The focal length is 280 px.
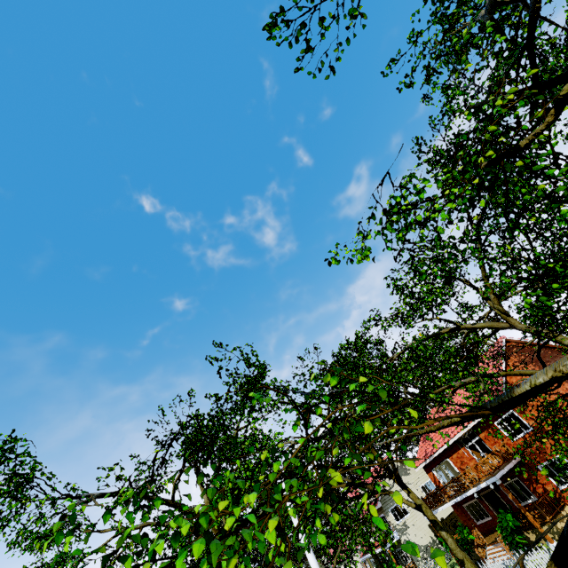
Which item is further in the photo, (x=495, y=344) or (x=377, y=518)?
(x=495, y=344)

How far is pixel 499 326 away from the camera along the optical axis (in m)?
12.8

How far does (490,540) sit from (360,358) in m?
17.4

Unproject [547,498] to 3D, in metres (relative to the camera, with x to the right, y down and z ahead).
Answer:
(16.20, 13.20, 17.48)

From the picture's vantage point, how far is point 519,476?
1945cm

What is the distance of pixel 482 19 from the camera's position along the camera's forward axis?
6602mm

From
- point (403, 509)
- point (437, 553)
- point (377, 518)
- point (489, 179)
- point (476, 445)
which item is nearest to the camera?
point (437, 553)

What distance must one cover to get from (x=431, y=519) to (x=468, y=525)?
13.8m

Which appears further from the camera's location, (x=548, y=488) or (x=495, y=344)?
(x=495, y=344)

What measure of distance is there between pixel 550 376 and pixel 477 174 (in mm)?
3866

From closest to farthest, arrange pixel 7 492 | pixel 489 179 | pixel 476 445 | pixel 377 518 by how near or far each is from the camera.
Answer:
pixel 377 518, pixel 489 179, pixel 7 492, pixel 476 445

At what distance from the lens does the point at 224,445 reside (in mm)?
14562

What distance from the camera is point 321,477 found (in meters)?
2.70

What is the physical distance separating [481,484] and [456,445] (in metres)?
4.77

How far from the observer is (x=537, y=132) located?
425 centimetres

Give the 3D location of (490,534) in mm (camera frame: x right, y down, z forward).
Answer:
(15882, 19298, 21859)

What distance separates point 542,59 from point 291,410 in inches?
378

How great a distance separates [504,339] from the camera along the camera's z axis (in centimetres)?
2314

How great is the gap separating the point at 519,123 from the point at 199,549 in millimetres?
7473

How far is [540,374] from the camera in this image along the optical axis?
96.5 inches

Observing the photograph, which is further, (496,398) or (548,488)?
(548,488)

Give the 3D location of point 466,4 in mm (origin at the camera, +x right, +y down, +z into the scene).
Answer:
(5125, -7843, 7980)

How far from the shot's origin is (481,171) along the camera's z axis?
4.66 m
